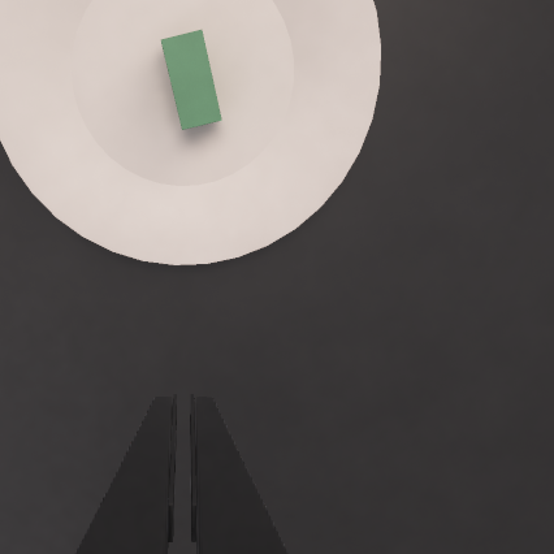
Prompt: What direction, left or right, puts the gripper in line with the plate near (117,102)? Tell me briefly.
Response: The plate near (117,102) is positioned to the gripper's left.

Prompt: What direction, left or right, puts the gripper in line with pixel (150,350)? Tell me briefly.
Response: Pixel (150,350) is positioned to the gripper's left.

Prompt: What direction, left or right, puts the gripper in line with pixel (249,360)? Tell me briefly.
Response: Pixel (249,360) is positioned to the gripper's right.

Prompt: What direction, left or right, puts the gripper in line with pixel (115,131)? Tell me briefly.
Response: Pixel (115,131) is positioned to the gripper's left.

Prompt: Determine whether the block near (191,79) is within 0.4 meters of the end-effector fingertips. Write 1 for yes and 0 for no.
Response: 1

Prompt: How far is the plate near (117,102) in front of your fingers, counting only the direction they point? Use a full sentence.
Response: Depth-wise, along the approach, the plate near (117,102) lies in front of the fingers by 288 millimeters.

